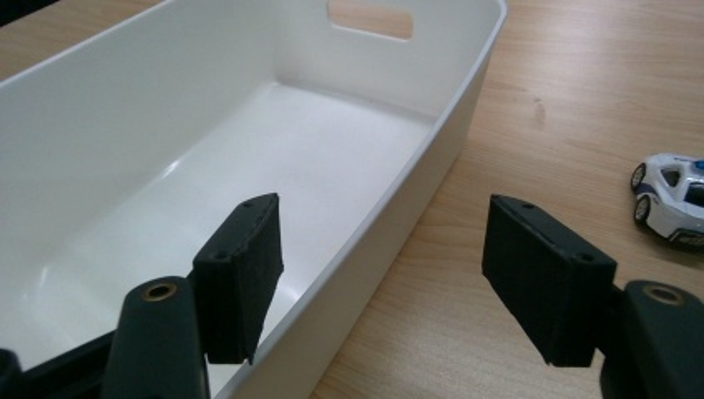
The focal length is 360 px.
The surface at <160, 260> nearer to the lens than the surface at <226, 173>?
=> yes
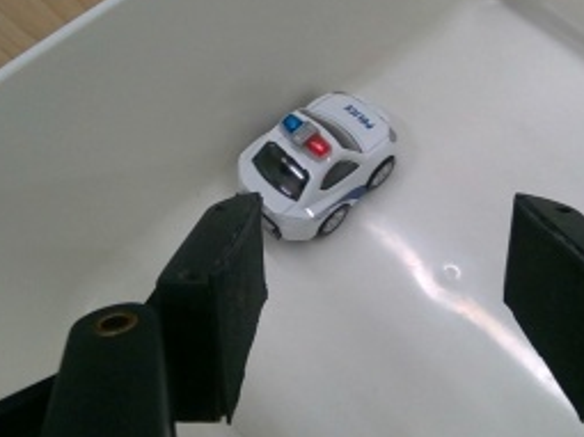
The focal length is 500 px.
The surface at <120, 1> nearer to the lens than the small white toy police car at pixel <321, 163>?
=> yes
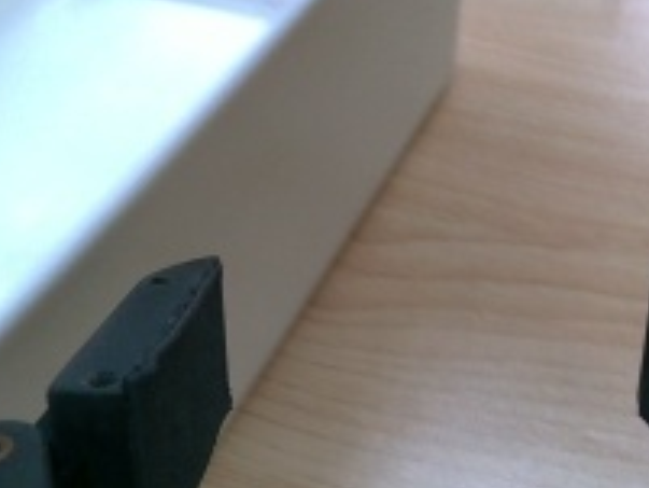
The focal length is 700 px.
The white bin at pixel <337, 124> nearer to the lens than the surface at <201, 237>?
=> no
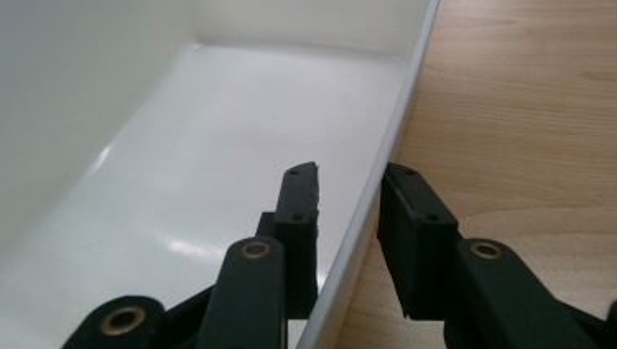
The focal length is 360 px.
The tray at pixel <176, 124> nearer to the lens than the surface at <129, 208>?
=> no
